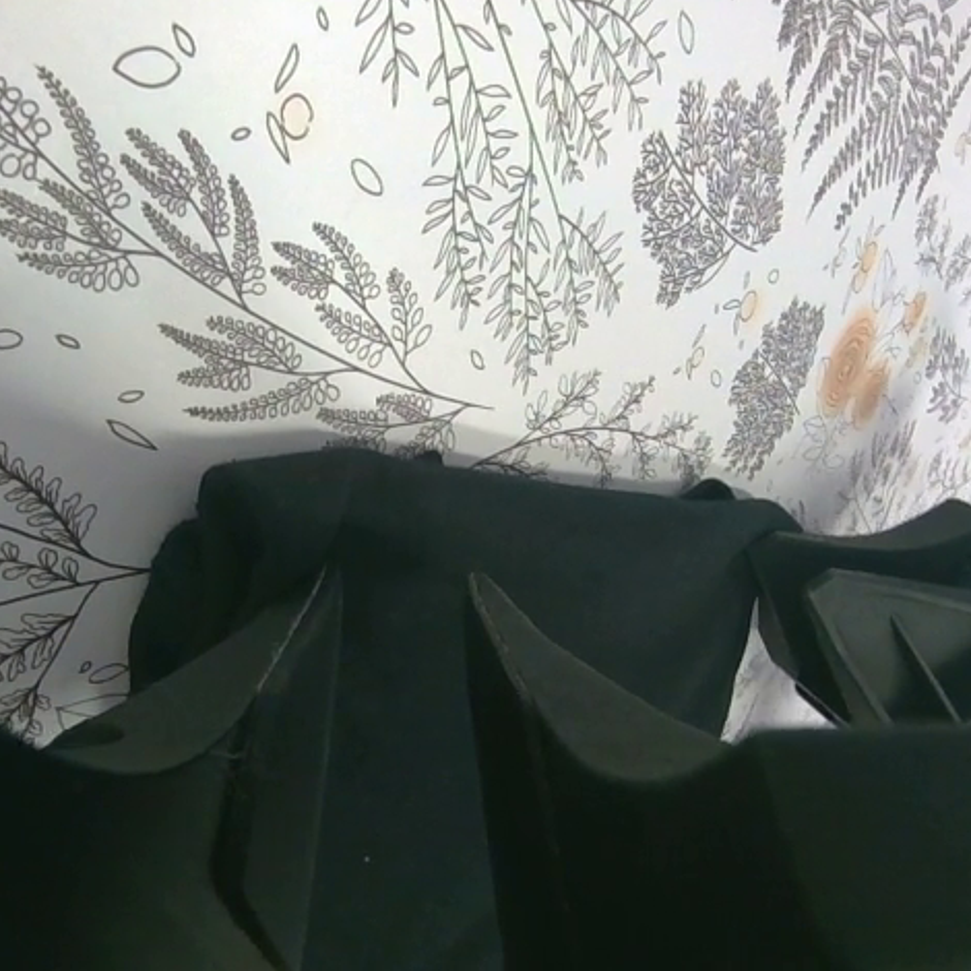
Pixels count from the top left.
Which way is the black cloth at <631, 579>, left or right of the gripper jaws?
right
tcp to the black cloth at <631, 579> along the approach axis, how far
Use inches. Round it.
2
